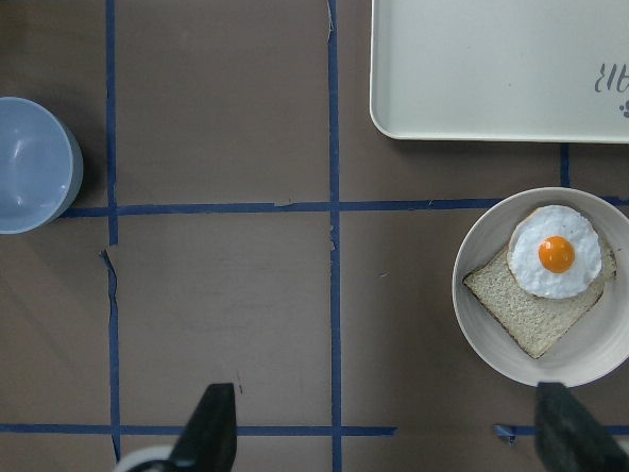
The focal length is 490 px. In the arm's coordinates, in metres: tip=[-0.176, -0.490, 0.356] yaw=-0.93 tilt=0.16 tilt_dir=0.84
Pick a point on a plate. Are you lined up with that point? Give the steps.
Plate: pixel (627, 335)
Spot straight below the gripper: (369, 287)
Gap right in the picture ~ 0.257 m
Gap up in the picture ~ -0.049 m
Picture right, in the arm's axes = (cos(yaw), sin(yaw)) = (cos(-0.93), sin(-0.93)) = (0.598, -0.802)
Picture up, in the arm's axes = (-sin(yaw), cos(yaw)) = (0.802, 0.598)
Move = gap right * picture right + gap up * picture up = 0.257 * (0.598, -0.802) + (-0.049) * (0.802, 0.598) = (0.114, -0.235) m
New position = tip + move = (-0.176, -0.490) + (0.114, -0.235) = (-0.062, -0.725) m
Distance to move = sqrt(0.114**2 + (-0.235)**2) = 0.261 m
Lined up (within 0.02 m)? 0.261 >= 0.02, so no
